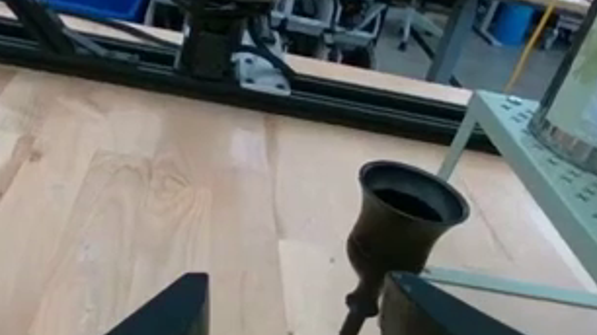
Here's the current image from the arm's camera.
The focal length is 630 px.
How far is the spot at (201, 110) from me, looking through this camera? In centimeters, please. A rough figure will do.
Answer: ~59 cm
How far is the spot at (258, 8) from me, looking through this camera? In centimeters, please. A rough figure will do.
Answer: ~59 cm
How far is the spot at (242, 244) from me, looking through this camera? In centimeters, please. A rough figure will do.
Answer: ~42 cm
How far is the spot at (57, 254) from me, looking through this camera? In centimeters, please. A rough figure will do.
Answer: ~36 cm
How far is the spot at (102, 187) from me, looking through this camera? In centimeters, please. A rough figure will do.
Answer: ~44 cm
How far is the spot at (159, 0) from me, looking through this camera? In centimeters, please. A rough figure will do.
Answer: ~211 cm
